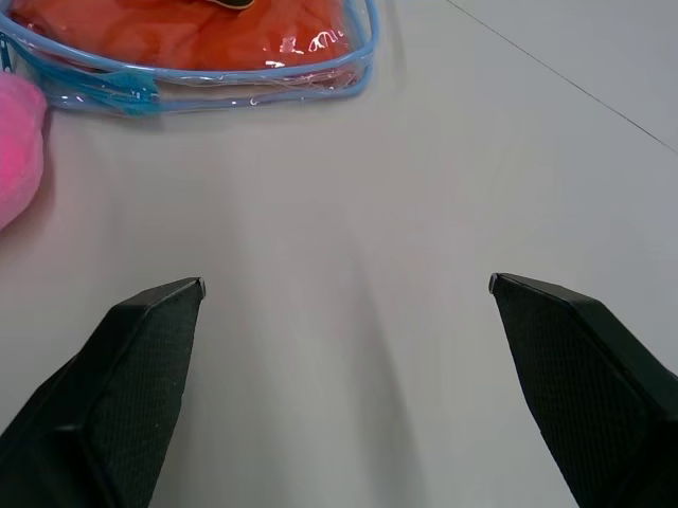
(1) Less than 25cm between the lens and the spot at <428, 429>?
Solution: yep
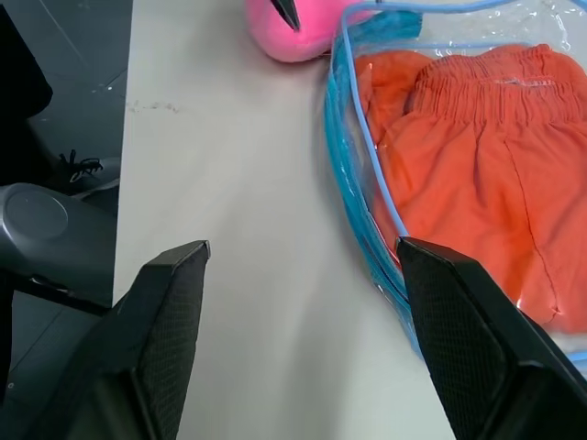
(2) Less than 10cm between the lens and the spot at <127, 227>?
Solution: nope
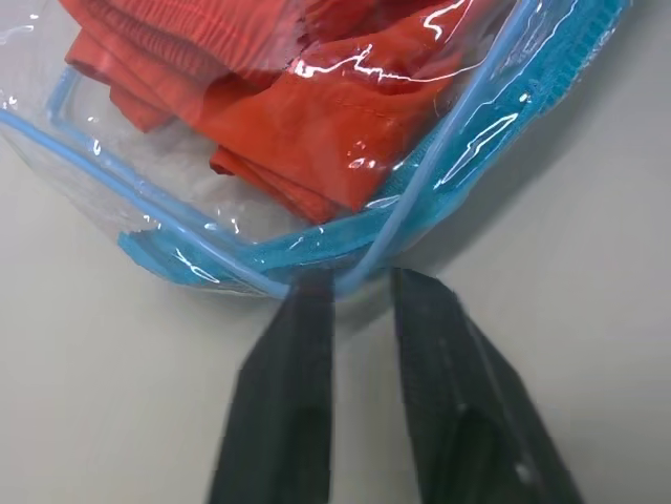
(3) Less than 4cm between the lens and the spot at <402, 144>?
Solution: nope
